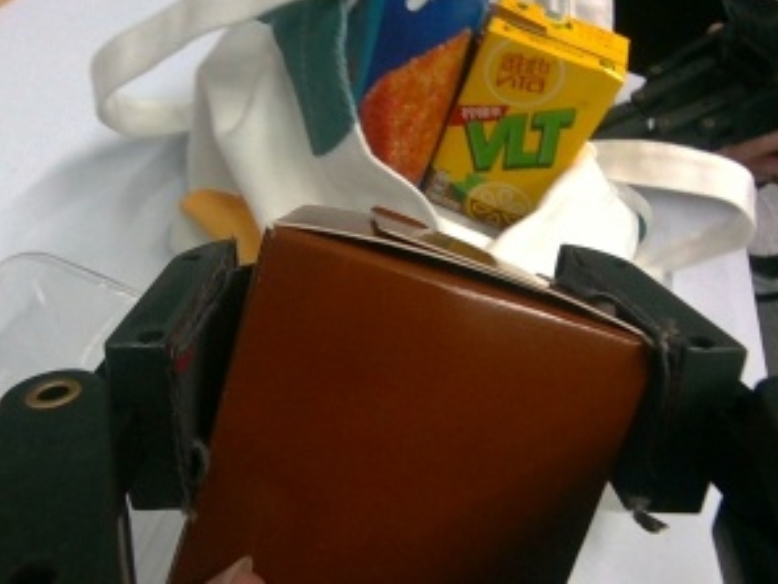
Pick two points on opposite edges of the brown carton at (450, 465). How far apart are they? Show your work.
True size ≈ 5.3 cm
Endpoints: (223, 401), (592, 505)
Size in the image = √((592 − 223)² + (505 − 401)²) = 383 px
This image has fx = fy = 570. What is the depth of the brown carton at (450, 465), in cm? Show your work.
Distance from the camera = focal length × true size ÷ size in the image = 570 × 5.3 ÷ 383 = 7.9 cm
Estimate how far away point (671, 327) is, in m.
0.08
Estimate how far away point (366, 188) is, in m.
0.18
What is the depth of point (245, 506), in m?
0.08
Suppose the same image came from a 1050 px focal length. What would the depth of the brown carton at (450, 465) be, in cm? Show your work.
Distance from the camera = focal length × true size ÷ size in the image = 1050 × 5.3 ÷ 383 = 14.5 cm
